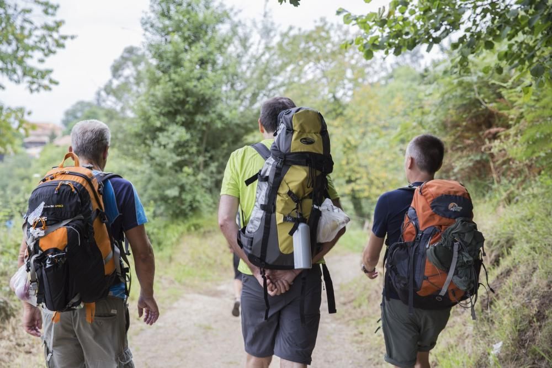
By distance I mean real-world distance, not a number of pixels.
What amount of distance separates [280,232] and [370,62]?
1511 cm

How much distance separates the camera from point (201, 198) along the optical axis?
1123cm

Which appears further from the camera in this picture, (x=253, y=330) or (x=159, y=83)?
(x=159, y=83)

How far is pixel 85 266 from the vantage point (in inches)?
92.7

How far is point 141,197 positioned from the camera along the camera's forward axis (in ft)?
36.5

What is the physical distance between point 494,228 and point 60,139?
66.8m

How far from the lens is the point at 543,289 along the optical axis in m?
3.77

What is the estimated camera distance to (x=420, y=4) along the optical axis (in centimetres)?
405

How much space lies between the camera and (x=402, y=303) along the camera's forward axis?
117 inches

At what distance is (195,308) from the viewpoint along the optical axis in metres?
7.35

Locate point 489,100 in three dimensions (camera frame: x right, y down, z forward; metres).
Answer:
(3.02, -1.19, 6.54)

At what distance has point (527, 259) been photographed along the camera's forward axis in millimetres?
4266

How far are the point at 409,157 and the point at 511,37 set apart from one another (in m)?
1.53

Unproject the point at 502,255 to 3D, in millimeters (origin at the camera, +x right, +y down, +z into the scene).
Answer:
(2423, 761, 4934)

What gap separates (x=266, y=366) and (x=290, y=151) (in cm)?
138

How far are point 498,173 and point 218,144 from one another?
736cm

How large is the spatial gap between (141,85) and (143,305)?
32.3 ft

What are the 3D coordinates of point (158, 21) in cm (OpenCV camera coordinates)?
(-290, -402, 1139)

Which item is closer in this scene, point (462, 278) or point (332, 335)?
point (462, 278)

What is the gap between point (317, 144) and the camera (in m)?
2.65

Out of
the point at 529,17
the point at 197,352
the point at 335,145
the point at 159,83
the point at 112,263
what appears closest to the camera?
the point at 112,263

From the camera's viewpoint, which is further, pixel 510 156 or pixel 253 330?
pixel 510 156

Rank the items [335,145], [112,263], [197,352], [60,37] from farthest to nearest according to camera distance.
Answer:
[335,145] > [60,37] > [197,352] > [112,263]
